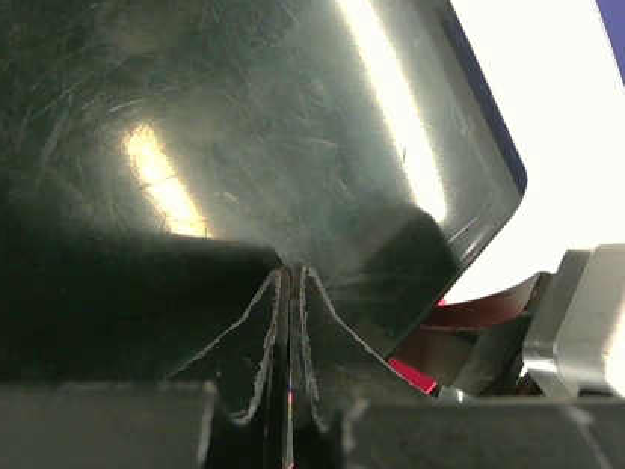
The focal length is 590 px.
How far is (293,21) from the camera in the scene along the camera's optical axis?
0.499 ft

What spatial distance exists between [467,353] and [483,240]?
6.1 centimetres

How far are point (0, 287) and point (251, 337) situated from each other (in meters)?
0.06

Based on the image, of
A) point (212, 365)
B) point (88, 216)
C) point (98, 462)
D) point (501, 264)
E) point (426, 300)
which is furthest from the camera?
point (501, 264)

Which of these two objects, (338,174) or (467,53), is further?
(467,53)

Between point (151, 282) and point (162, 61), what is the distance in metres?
0.05

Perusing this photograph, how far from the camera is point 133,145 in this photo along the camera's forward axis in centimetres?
13.6

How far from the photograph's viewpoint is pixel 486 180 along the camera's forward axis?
196 millimetres

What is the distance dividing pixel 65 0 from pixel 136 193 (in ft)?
0.15

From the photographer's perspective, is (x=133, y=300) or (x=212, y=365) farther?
(x=133, y=300)

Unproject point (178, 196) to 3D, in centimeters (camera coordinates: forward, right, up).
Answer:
(14.3, -3.2, 0.9)

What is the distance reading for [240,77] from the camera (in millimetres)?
147

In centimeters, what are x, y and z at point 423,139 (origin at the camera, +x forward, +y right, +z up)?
(17.9, 3.4, 2.9)

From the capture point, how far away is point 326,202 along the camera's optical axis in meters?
0.16

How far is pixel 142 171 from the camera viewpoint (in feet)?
0.45

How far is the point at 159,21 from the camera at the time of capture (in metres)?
0.13

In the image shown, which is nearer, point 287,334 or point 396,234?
point 287,334

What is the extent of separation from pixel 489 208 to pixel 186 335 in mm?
108

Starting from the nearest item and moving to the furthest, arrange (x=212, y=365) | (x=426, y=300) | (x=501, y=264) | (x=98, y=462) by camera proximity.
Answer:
(x=98, y=462) → (x=212, y=365) → (x=426, y=300) → (x=501, y=264)

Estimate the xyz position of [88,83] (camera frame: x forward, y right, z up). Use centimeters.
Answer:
(12.8, -5.0, 3.4)

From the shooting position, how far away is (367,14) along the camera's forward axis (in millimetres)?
164

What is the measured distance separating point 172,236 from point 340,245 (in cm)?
4.8

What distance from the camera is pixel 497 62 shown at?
446 millimetres
